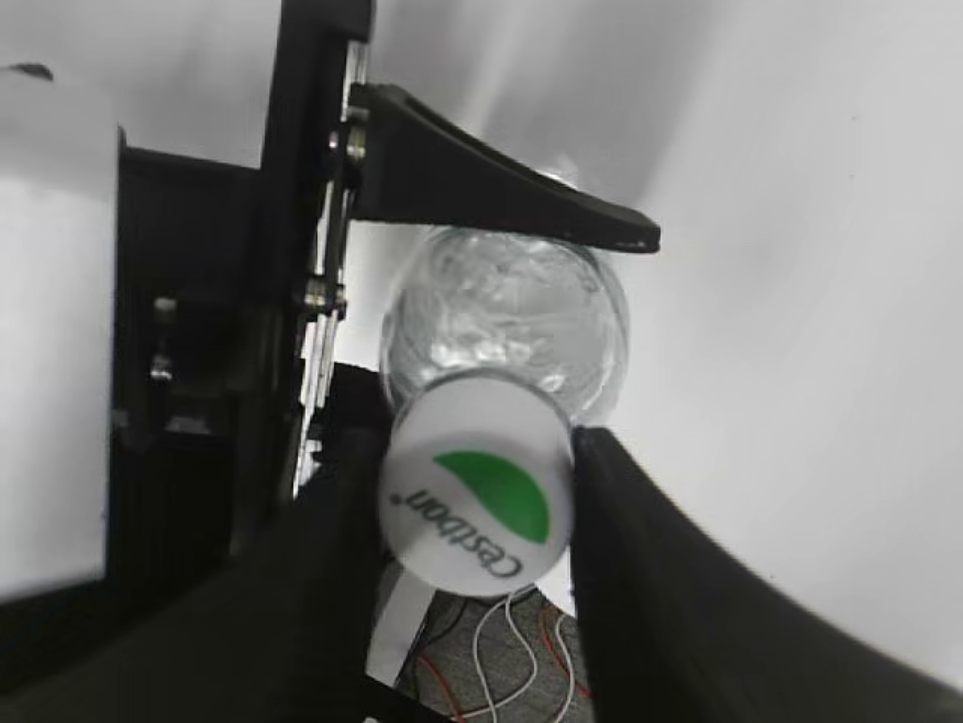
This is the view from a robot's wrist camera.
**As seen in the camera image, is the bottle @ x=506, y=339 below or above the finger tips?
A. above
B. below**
A. above

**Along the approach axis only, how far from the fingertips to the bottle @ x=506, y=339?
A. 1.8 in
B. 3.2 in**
A. 1.8 in

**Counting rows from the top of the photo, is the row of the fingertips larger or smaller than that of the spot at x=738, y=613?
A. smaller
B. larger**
A. smaller

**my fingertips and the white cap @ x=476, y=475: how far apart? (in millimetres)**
16 mm.

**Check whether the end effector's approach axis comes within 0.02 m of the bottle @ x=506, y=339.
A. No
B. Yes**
B. Yes

